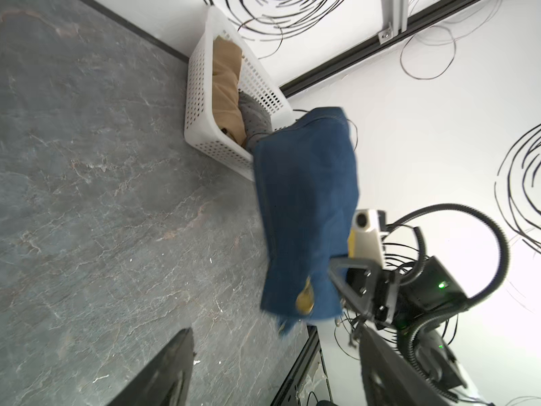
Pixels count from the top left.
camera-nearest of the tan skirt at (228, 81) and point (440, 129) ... The tan skirt at (228, 81)
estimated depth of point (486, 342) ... 21.6 inches
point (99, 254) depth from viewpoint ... 10.7 inches
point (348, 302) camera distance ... 10.9 inches
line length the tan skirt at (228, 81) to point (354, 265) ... 15.4 inches
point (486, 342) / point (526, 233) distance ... 10.5 inches
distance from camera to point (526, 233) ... 20.2 inches
